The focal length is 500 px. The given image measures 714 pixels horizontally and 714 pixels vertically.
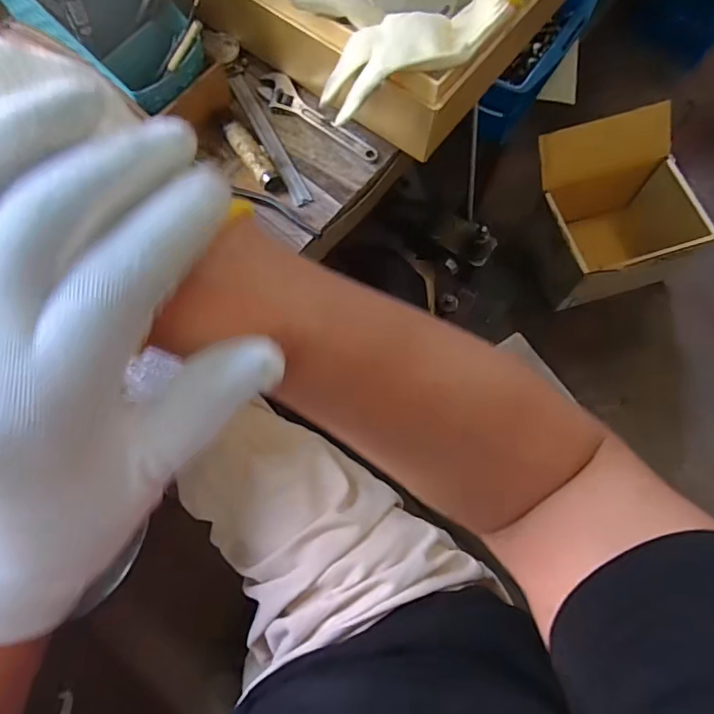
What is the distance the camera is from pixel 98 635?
3.297 ft

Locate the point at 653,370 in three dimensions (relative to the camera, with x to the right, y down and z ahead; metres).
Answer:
(0.710, 0.032, 1.202)

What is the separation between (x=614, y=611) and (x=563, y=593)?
26 millimetres

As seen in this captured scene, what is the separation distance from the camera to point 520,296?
1.265m

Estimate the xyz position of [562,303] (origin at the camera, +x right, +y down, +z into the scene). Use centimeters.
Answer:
(49.1, -12.9, 119.1)

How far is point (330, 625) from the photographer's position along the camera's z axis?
469 millimetres

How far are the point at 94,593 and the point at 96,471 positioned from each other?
1064 millimetres

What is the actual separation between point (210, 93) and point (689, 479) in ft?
4.093

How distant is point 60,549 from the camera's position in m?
0.152

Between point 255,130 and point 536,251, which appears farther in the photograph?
point 536,251

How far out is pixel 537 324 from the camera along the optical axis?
1258 mm

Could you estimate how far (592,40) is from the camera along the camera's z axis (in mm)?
1385

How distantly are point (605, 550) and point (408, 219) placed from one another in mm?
866

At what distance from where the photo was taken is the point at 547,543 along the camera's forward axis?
0.792ft

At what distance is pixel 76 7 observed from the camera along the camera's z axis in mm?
363

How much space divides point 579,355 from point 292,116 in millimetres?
1011

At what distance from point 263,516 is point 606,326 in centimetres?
103.2

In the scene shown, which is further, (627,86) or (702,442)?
(627,86)

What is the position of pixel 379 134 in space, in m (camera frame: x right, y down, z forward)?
(0.021, -0.212, 0.469)

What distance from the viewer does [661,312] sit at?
1193 millimetres

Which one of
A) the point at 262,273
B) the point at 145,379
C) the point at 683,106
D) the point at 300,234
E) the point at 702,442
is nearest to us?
the point at 145,379

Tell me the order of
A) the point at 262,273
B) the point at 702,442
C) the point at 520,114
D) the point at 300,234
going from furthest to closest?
the point at 702,442 > the point at 520,114 > the point at 300,234 > the point at 262,273
